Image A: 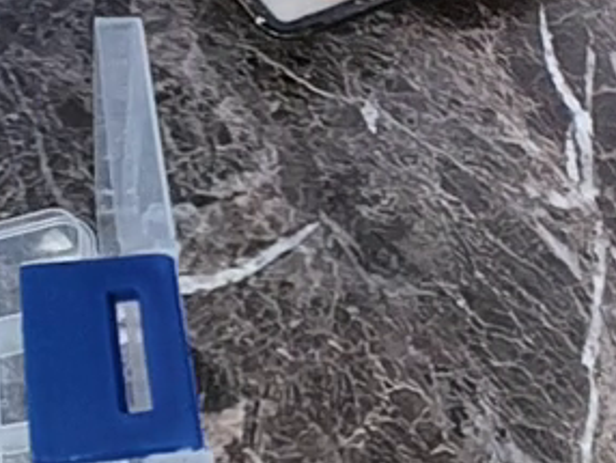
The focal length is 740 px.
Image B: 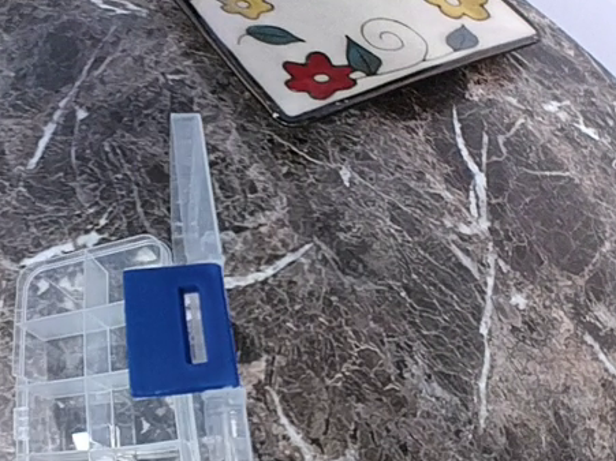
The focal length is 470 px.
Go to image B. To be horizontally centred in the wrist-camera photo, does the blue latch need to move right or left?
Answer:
right
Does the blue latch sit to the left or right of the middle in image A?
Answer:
left
